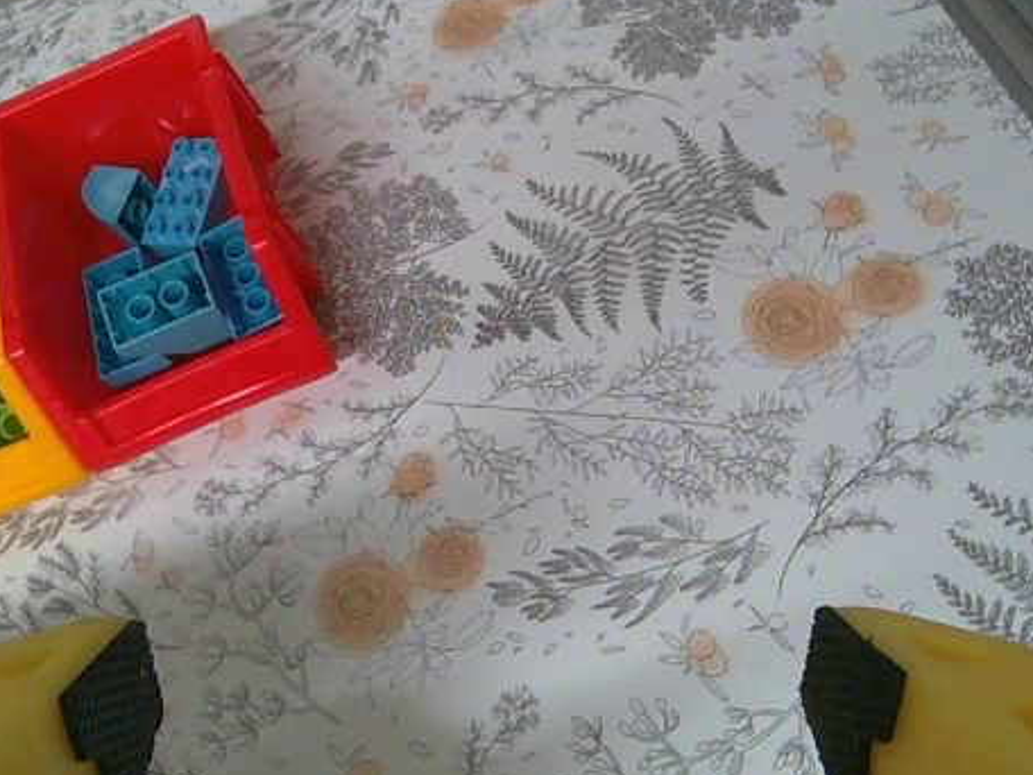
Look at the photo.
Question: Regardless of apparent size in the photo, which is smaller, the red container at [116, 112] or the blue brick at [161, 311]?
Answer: The blue brick.

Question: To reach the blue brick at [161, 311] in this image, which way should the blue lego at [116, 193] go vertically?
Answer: Down.

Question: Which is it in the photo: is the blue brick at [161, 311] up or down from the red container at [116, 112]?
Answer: Down.

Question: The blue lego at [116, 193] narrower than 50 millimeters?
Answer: Yes.

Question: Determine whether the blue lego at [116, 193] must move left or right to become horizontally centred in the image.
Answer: Right.

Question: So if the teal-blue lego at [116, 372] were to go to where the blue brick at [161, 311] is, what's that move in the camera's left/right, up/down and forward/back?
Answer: Right 24 millimeters, up 28 millimeters, back 9 millimeters.

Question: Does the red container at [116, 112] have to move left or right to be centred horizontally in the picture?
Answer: Right.

